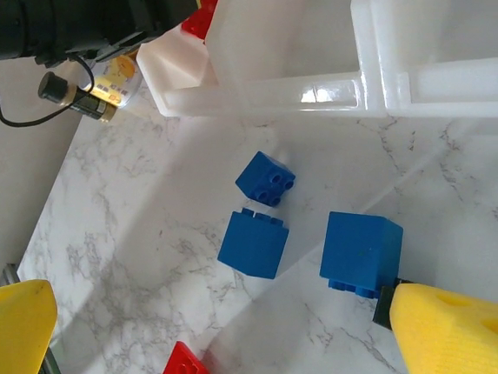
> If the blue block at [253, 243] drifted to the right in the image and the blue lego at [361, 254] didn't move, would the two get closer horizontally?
yes
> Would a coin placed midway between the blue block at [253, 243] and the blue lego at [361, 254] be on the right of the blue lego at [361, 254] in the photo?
no
